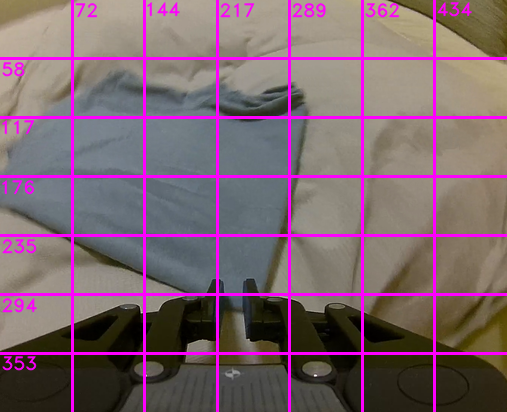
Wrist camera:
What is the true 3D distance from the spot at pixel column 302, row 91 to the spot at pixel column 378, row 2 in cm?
61.4
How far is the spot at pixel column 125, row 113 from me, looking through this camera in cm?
27.2
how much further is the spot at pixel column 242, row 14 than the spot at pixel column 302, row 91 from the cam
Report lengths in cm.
19.0
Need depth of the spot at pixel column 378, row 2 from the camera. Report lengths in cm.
57.2
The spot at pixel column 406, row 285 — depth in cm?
21.8
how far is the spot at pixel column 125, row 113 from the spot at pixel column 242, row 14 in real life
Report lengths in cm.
35.7
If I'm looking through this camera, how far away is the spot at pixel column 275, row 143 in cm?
25.0
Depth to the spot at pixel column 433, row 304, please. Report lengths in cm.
23.5
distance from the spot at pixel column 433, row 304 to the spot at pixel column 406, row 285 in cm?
6.0
